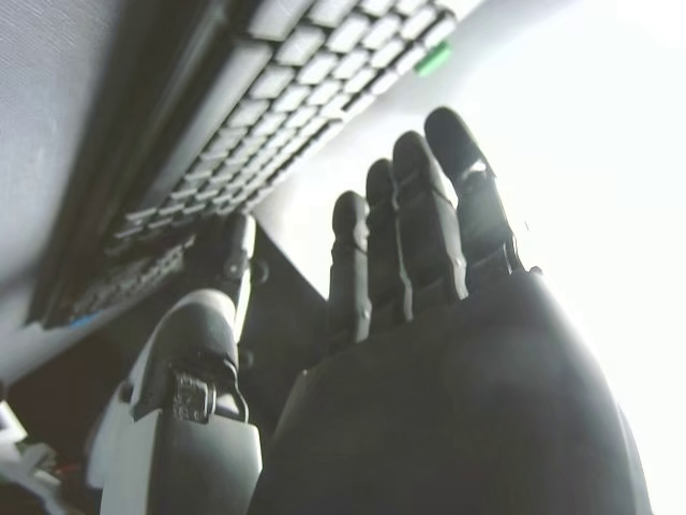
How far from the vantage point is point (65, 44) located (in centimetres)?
9.9

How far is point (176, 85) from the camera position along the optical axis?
125 mm

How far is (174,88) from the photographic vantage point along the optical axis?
0.415 ft

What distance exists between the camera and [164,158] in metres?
0.159

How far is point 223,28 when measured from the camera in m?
0.112

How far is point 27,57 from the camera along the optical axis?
9.5cm

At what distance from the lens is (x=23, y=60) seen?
9.4 cm
